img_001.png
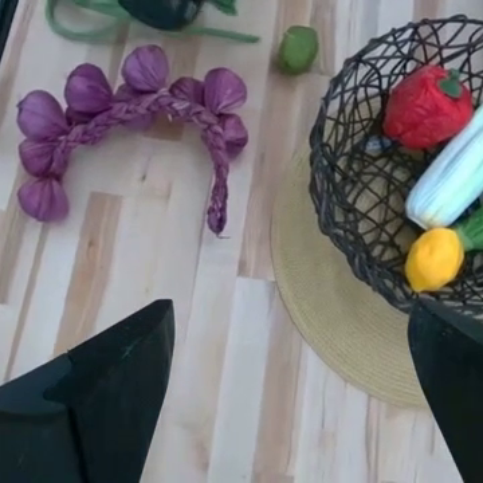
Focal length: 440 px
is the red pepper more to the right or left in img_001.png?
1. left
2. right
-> 2
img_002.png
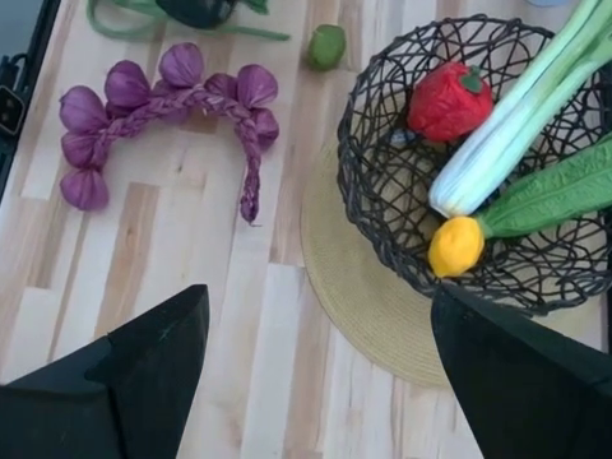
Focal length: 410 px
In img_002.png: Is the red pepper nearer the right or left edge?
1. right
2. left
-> 1
